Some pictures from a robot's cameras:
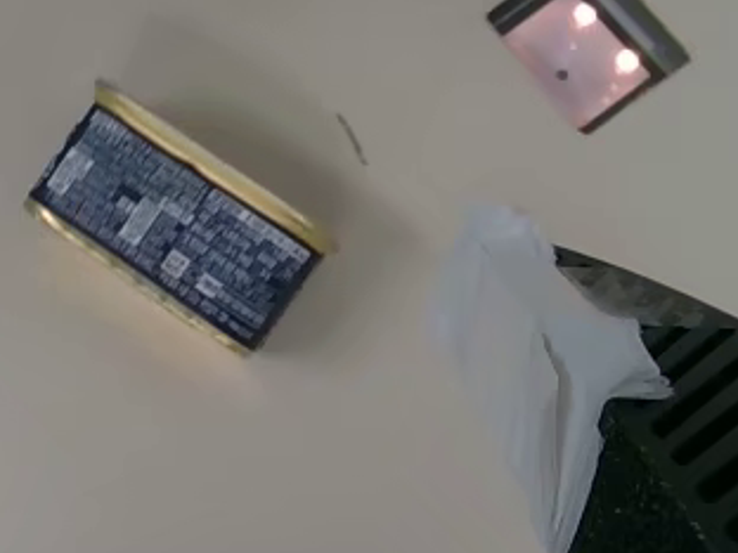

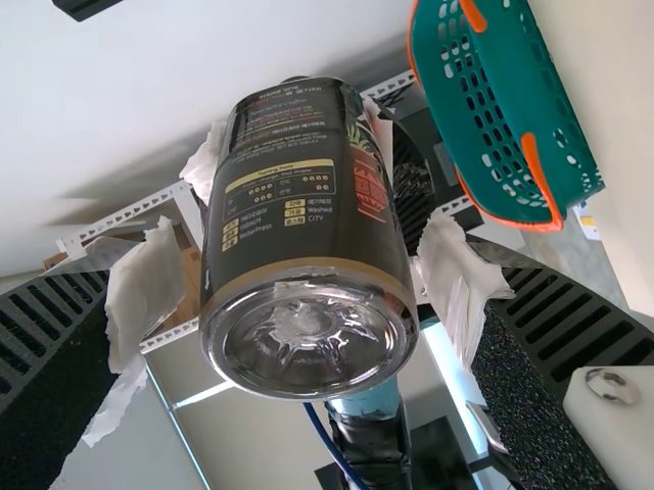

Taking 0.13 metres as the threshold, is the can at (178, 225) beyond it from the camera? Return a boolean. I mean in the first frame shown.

true

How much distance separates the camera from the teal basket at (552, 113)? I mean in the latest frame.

0.446 metres

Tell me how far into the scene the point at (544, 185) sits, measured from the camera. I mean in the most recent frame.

0.460 metres

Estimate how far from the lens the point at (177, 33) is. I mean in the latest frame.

0.618 metres

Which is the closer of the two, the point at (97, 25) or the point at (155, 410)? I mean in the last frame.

the point at (97, 25)

